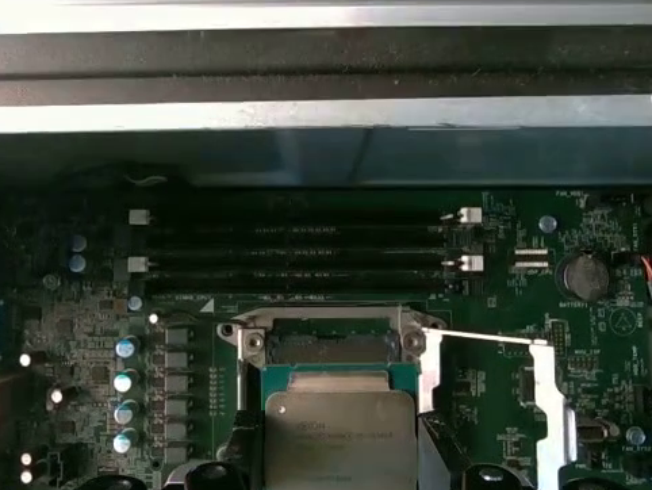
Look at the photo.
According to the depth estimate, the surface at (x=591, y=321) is 24.6 centimeters from the camera.
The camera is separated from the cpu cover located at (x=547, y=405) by 19.2 centimeters.
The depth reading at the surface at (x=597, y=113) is 9.7 centimeters.
